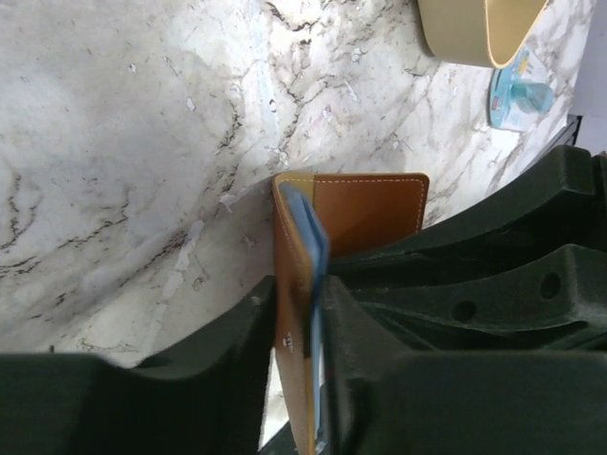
Along the camera's viewing axis, the spot at pixel (379, 314) is seventeen centimetres out.
The range from the camera to the spot at pixel (503, 326) is twelve centimetres.
The scene depth at the spot at pixel (162, 260) is sixteen centimetres.
Checking the spot at pixel (58, 113) against the spot at pixel (432, 255), the one with less depth is the spot at pixel (58, 113).
Along the viewing axis, the spot at pixel (103, 343) lies beyond the spot at pixel (45, 305) by two centimetres.
